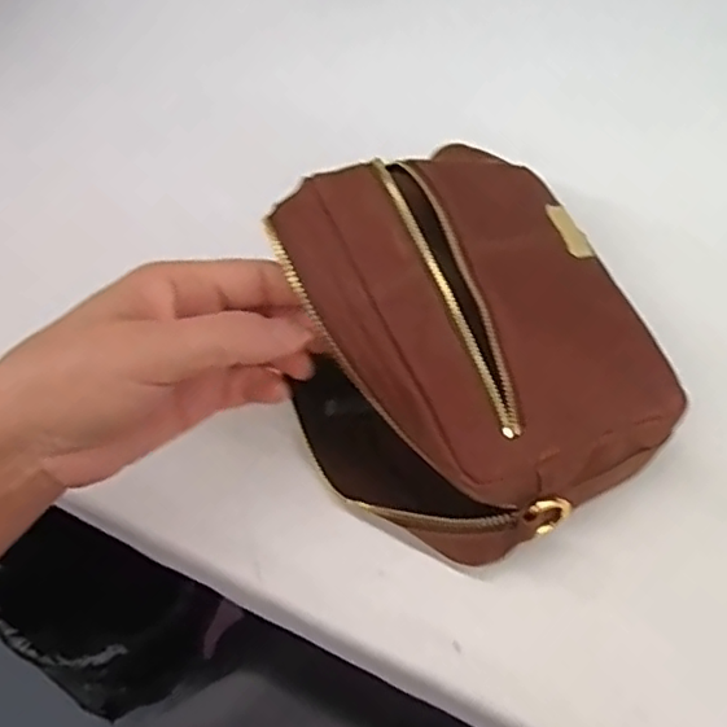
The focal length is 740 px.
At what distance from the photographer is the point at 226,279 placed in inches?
12.26

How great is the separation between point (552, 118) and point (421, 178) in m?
0.213

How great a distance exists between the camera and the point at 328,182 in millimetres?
316

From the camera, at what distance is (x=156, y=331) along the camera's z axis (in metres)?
0.275

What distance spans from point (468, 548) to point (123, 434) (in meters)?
0.144

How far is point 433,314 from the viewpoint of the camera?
28.5 centimetres

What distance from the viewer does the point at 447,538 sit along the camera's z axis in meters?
0.314

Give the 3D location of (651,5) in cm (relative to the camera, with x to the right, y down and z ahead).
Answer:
(20.7, -25.6, 50.6)

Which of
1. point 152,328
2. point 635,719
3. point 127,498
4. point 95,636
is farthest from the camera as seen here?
point 95,636

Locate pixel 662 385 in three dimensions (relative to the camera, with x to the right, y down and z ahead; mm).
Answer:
(128, 9, 302)

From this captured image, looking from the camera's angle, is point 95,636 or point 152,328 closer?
point 152,328

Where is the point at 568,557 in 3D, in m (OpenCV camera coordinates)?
(0.095, 0.089, 0.334)

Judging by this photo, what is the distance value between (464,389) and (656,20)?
1.229ft

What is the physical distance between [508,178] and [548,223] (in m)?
0.026

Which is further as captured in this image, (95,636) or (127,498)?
(95,636)

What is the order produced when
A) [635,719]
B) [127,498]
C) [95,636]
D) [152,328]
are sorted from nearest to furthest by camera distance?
[152,328] → [635,719] → [127,498] → [95,636]

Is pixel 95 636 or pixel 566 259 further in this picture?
pixel 95 636

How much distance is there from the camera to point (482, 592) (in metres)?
0.326

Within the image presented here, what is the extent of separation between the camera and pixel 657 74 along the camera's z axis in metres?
0.483

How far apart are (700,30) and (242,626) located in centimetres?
91.7

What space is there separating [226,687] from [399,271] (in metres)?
0.360

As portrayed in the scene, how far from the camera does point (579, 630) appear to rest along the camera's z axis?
12.64 inches

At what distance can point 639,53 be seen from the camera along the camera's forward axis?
0.490 metres
